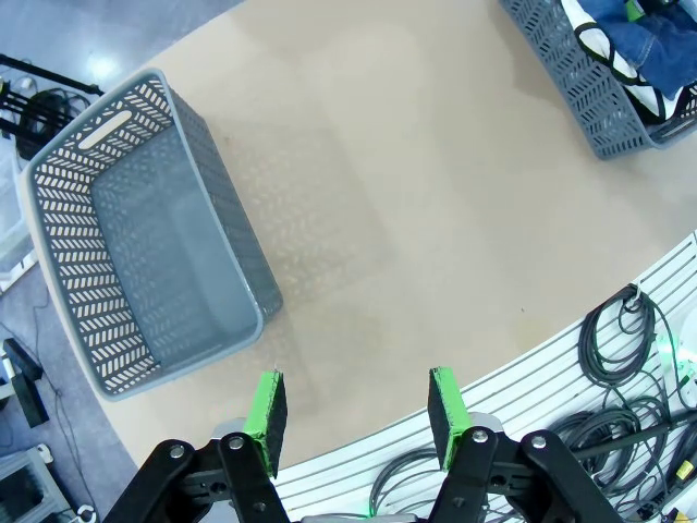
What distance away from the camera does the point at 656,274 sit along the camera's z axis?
1.849 feet

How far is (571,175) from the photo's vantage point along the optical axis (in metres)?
0.438

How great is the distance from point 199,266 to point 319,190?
0.579 ft

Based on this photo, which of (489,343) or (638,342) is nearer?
(489,343)

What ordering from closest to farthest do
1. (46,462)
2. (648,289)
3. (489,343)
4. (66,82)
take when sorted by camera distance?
(489,343) → (648,289) → (66,82) → (46,462)

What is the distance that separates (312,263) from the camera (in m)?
0.464

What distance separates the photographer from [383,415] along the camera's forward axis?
46.5 cm

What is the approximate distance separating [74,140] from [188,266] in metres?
0.218

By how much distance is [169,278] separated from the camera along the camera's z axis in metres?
0.473

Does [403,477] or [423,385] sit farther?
[403,477]

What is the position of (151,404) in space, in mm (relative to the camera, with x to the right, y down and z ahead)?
(-277, 200, 487)

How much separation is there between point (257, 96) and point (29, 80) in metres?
1.969

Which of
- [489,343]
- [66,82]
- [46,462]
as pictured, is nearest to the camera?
[489,343]

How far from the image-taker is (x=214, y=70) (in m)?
0.464

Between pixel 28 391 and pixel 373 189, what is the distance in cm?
203.5

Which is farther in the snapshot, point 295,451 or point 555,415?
point 555,415

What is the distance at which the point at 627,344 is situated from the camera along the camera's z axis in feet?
1.872

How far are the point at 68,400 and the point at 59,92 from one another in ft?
4.887

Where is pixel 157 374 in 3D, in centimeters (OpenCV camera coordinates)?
(-21.9, 12.8, 40.6)

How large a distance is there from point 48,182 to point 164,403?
0.337 m

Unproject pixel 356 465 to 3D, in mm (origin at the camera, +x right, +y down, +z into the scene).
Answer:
(16, 346, 615)

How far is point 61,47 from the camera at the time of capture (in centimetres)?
141.1

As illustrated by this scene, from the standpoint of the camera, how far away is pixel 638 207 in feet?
1.415
